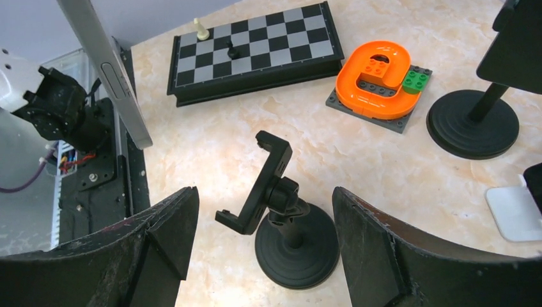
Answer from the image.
if the hand moves 72 cm straight ahead, does it still fall short of the orange toy @ (377, 65)
(A) No
(B) Yes
A
If the gripper were to line up with the orange toy @ (377, 65), would it shift left or right?
(A) left
(B) right
B
